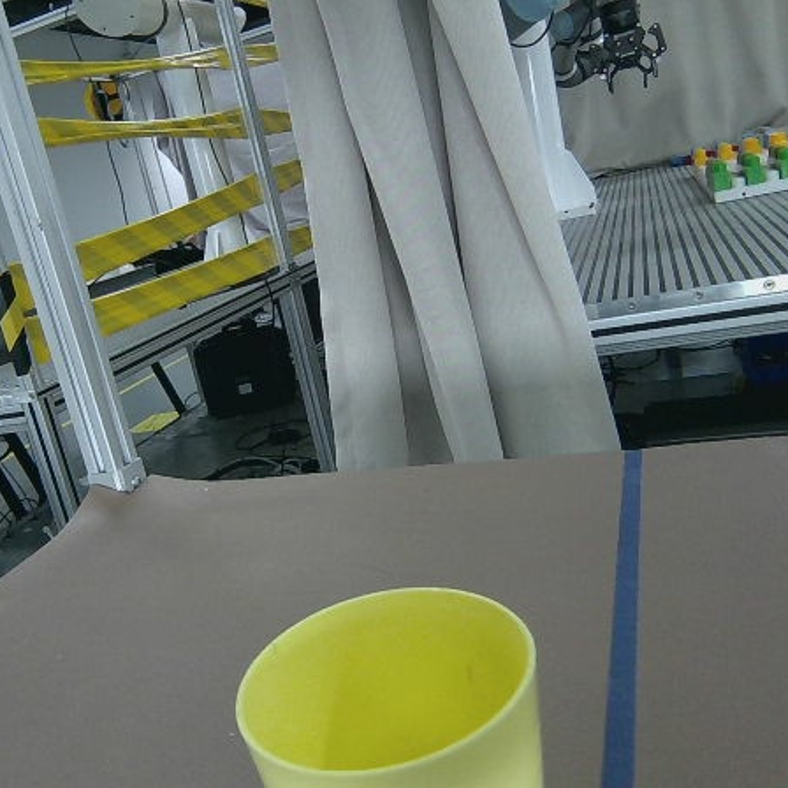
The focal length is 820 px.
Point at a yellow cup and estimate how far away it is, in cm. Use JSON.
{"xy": [400, 686], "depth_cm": 24.4}
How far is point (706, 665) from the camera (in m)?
0.31
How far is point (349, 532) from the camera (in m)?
0.50
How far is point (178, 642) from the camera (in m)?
0.42
